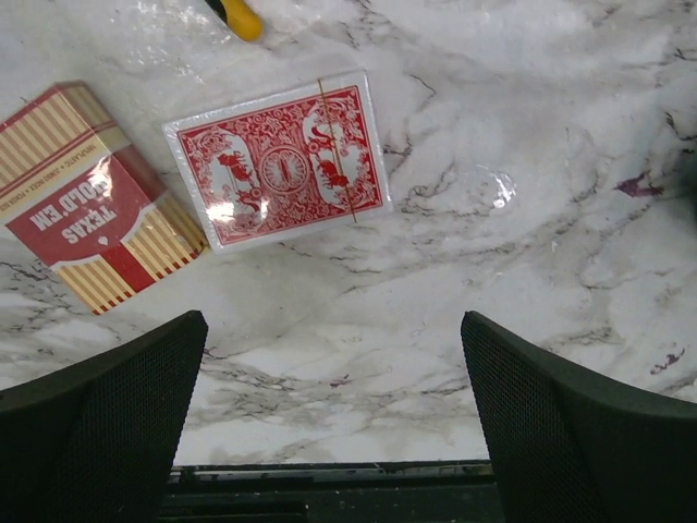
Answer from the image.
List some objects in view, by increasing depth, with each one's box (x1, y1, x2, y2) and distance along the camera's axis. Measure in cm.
clear plastic bag: [3, 0, 346, 171]; 18.6 cm
striped card box: [0, 82, 207, 314]; 18.8 cm
red playing card deck: [163, 72, 392, 253]; 19.0 cm
black object: [158, 462, 504, 523]; 33.2 cm

